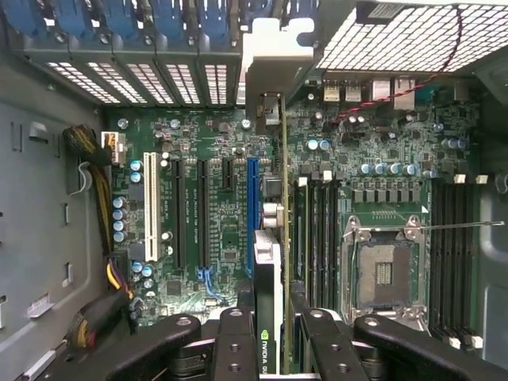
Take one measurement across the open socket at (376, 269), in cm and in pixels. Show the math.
Real size ≈ 7.8 cm
Edges: (340, 269), (425, 269)
Apparent size = 425 − 340 = 85 px
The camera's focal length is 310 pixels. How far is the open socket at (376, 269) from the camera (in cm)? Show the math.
Depth = focal length × real size / apparent size = 310 × 7.8 / 85 = 28.4 cm
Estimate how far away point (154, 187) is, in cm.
24.5
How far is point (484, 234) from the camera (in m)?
0.281
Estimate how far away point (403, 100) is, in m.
0.242
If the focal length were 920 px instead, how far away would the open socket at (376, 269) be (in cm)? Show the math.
Depth = focal length × real size / apparent size = 920 × 7.8 / 85 = 84.4 cm
